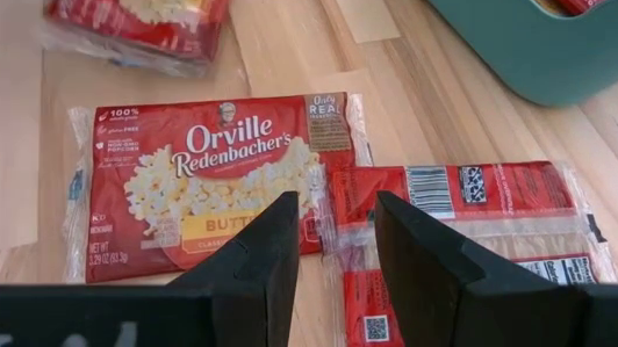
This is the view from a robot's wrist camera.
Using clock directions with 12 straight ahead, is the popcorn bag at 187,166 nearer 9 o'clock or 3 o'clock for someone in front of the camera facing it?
3 o'clock
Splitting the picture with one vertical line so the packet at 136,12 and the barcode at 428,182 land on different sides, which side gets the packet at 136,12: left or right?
left
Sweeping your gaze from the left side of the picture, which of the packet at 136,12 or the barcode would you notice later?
the barcode
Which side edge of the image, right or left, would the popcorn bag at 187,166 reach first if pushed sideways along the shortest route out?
left
